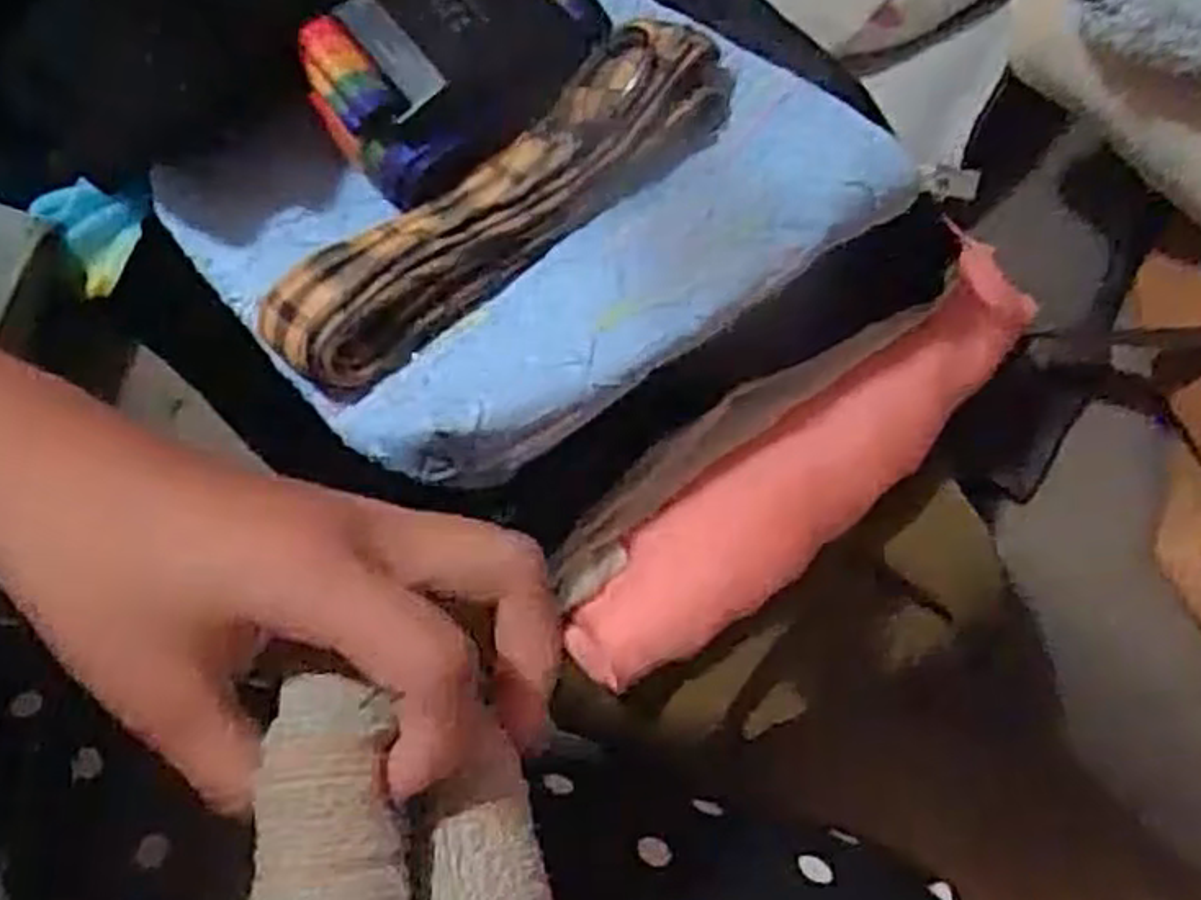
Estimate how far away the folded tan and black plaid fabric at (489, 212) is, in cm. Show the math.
Edges: (283, 363), (714, 45)
Real span ~ 18.1 cm
Span in pixels = sqrt((714 - 283)**2 + (363 - 45)**2) = 536 px
Focal length ~ 1110 px
Distance from the camera = focal length * real span / span in pixels = 1110 * 18.1 / 536 = 37.5 cm
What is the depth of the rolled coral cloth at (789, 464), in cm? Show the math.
Edges: (587, 673), (1015, 285)
Real span ~ 20.4 cm
Span in pixels = sqrt((1015 - 587)**2 + (673 - 285)**2) = 578 px
Distance from the camera = focal length * real span / span in pixels = 1110 * 20.4 / 578 = 39.2 cm
